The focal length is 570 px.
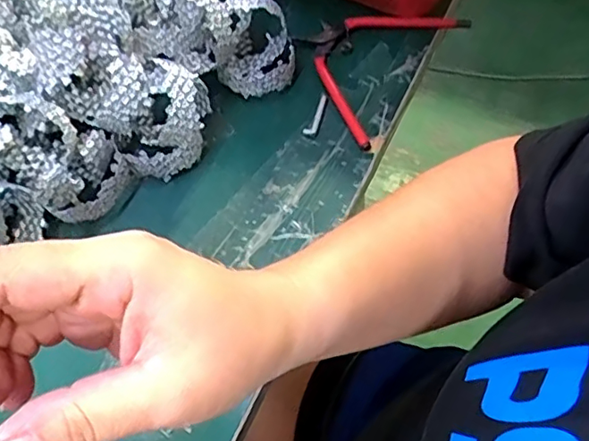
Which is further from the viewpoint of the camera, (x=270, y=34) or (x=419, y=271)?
(x=270, y=34)

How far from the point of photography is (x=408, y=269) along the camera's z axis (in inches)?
10.49

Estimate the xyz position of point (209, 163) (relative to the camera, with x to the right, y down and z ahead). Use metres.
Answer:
(-0.064, -0.043, 0.434)

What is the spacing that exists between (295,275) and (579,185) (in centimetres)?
12.9

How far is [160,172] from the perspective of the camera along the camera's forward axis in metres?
0.42

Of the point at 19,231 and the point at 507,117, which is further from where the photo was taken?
the point at 507,117

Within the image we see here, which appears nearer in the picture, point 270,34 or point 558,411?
point 558,411

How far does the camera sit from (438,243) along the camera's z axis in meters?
0.28

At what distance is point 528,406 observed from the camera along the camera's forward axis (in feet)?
0.68

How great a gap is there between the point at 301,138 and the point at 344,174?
0.156 ft

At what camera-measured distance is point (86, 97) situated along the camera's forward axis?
0.42 m

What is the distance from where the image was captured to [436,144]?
1.39 m

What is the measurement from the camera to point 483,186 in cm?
30.2

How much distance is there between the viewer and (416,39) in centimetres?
47.4

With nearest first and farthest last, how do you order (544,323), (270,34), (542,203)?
1. (544,323)
2. (542,203)
3. (270,34)

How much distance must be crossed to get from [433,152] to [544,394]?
123.5 cm

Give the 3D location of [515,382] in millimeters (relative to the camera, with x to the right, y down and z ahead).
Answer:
(87, 63, 219)

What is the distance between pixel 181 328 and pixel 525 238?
18.0 cm

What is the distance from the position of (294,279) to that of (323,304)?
0.052ft

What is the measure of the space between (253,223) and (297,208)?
33mm

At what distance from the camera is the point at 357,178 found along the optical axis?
1.355ft

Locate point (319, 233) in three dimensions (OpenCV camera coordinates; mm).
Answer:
(17, 9, 392)

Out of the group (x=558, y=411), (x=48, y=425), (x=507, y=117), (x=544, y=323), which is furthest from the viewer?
(x=507, y=117)
